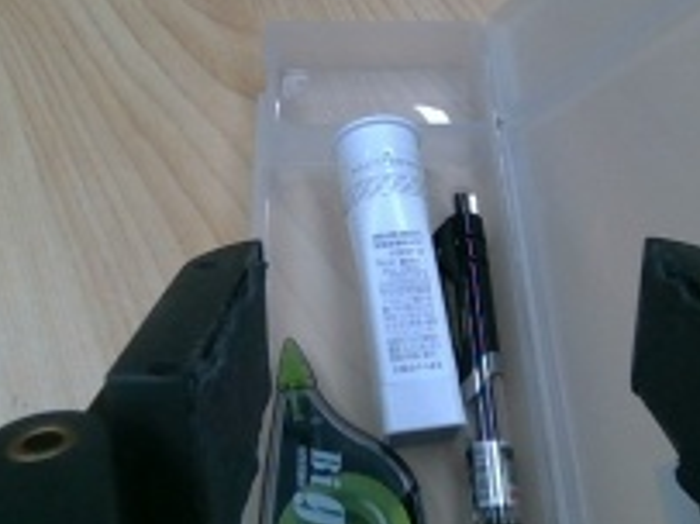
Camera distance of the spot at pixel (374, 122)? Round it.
Roughly 22 cm
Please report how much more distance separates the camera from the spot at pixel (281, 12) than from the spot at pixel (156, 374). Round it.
Roughly 20 cm
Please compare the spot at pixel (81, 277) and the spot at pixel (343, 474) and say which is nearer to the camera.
The spot at pixel (343, 474)
